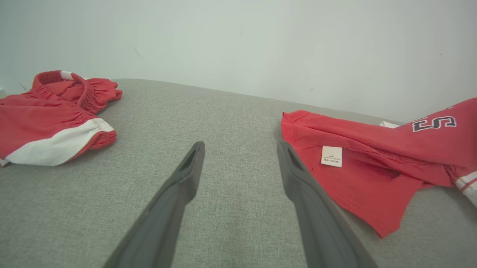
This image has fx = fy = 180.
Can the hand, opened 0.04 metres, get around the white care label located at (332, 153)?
Yep

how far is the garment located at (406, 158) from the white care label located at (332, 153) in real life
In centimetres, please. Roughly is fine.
The distance is about 10 centimetres.

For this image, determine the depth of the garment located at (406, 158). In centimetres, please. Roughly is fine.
The camera is 24 centimetres from the garment located at (406, 158).

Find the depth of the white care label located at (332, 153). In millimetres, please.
Estimated at 244 millimetres.

